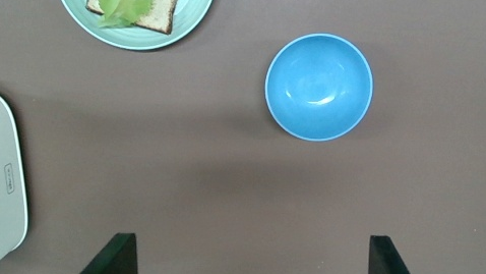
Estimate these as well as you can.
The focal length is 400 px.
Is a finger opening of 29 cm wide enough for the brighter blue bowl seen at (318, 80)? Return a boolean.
True

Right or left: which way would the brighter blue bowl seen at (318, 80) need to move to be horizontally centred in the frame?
Left

